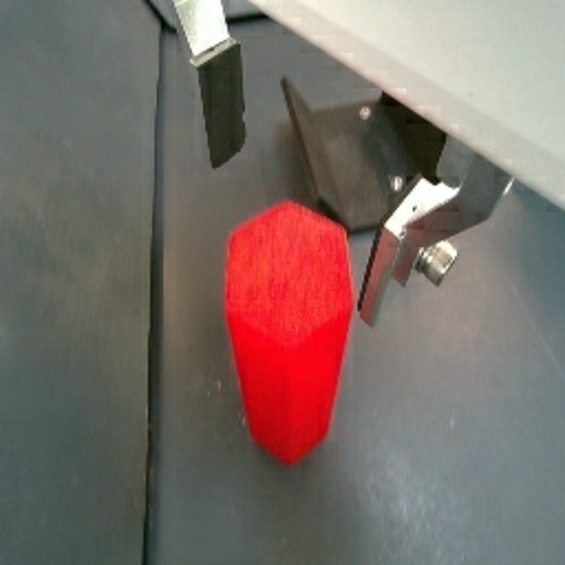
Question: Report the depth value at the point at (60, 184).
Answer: 22.1 centimetres

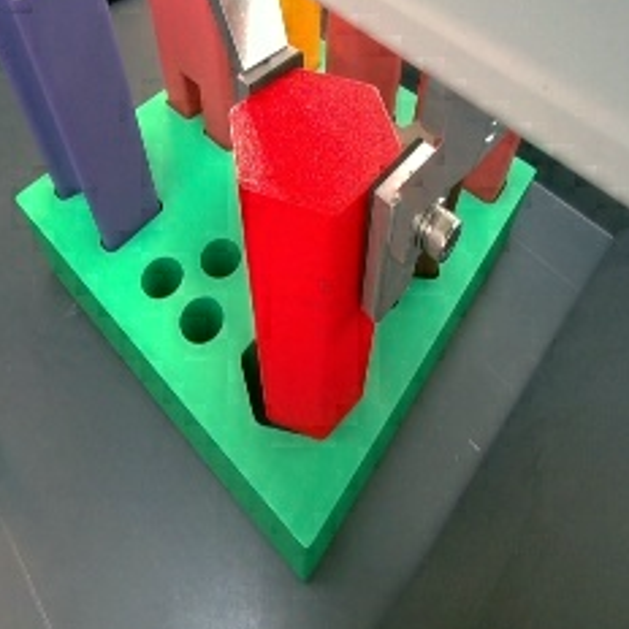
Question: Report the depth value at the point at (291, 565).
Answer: 20.0 centimetres

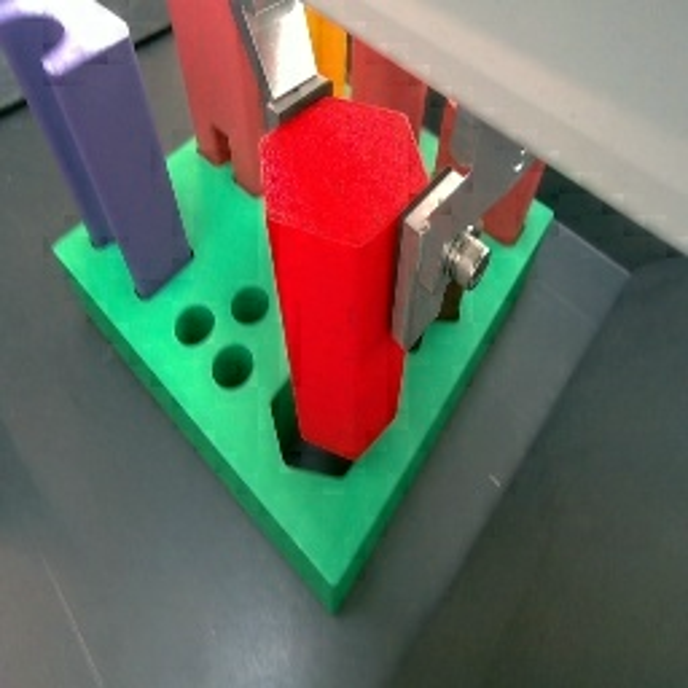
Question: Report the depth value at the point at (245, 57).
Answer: 22.4 centimetres

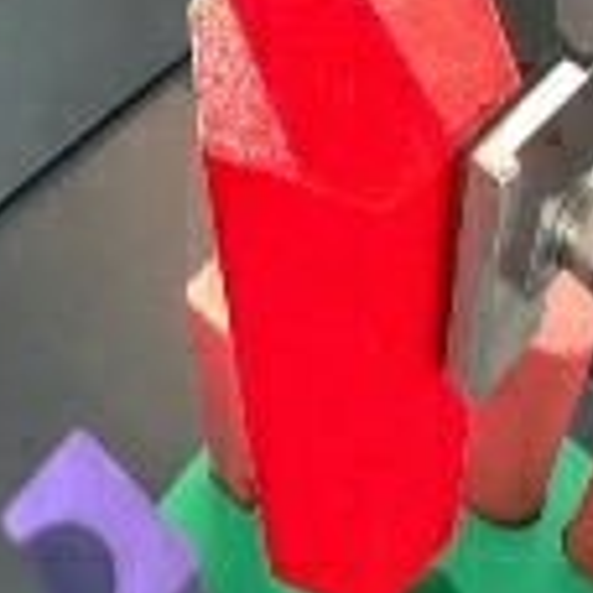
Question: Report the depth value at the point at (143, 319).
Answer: 49.3 centimetres

